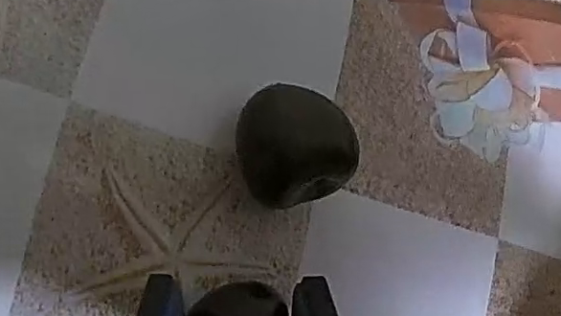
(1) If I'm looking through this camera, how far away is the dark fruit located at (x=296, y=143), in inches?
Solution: 5.2 inches.
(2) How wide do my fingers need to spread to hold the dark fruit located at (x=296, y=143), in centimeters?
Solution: 2.7 centimeters.
